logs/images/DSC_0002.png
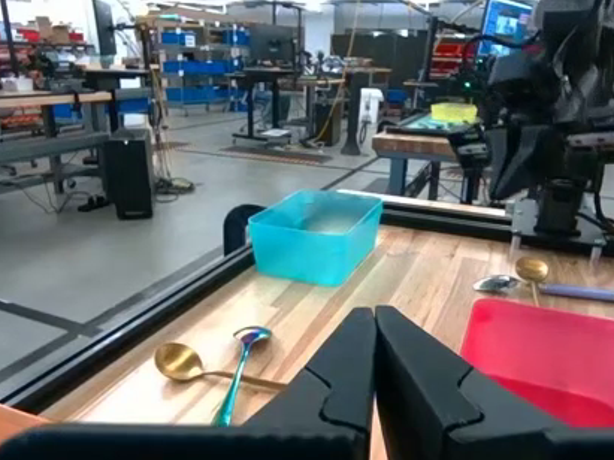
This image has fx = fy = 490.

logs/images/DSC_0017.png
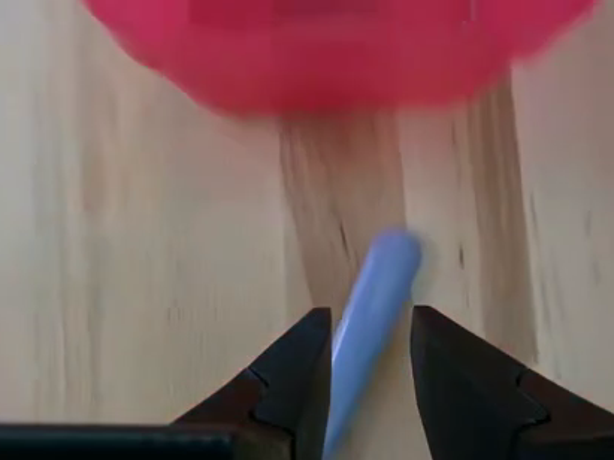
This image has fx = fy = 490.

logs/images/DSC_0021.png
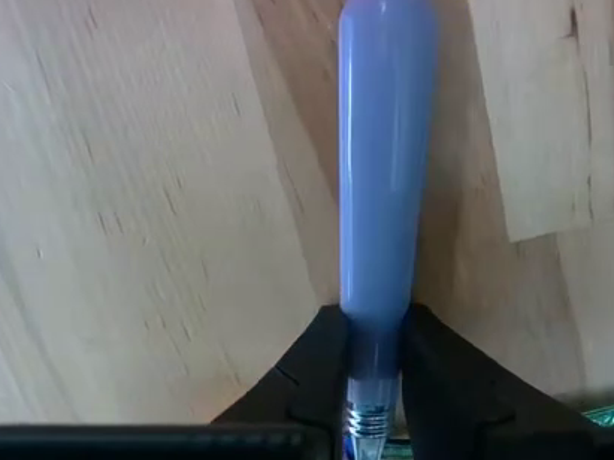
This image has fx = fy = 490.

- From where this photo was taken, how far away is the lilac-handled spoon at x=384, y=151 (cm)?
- That's 8 cm.
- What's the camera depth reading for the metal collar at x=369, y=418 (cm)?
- Approximately 10 cm.
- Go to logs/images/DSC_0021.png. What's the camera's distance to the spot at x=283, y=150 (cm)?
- Around 9 cm.
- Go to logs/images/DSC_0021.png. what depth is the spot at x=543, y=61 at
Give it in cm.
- Looks like 8 cm.
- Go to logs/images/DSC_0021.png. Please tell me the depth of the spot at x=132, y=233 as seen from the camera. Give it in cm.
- That's 10 cm.
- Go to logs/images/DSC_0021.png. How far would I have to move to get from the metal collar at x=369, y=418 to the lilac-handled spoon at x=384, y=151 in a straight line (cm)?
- ~6 cm
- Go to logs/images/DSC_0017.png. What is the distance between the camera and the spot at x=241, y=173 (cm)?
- 17 cm from the camera.
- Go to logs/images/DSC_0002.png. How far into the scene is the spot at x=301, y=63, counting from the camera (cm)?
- I'd estimate 514 cm.
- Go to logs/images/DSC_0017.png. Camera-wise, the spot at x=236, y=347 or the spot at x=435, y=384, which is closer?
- Closer: the spot at x=435, y=384
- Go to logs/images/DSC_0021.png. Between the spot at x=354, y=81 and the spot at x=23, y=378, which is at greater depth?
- I think the spot at x=23, y=378.
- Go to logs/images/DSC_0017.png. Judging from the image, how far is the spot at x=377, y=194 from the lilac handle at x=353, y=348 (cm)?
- Approximately 5 cm.
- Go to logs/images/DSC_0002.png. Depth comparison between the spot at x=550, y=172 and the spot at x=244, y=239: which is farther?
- My answer is the spot at x=244, y=239.
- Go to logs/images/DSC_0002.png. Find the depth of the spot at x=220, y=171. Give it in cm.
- The camera is 511 cm from the spot at x=220, y=171.
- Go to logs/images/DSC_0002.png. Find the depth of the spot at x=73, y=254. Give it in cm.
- Depth: 304 cm.
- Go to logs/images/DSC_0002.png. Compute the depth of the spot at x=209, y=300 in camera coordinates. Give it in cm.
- About 53 cm from the camera.
